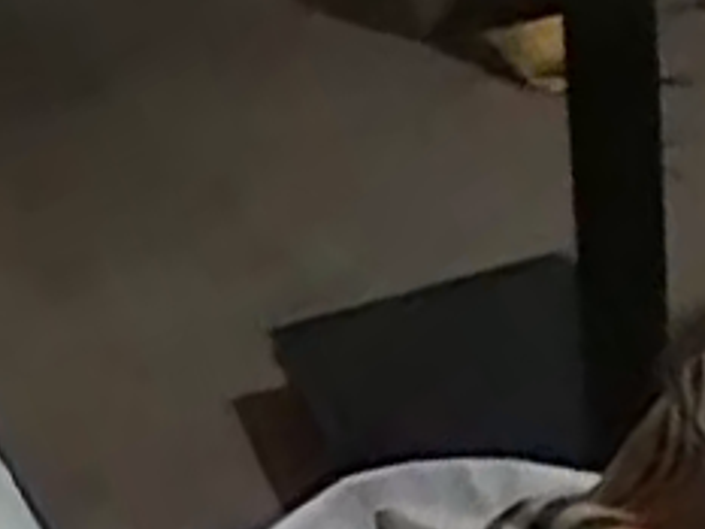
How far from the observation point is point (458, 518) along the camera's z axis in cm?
91.2

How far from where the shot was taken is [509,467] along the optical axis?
876 mm

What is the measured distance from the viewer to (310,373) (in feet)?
5.74

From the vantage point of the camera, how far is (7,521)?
0.50 m
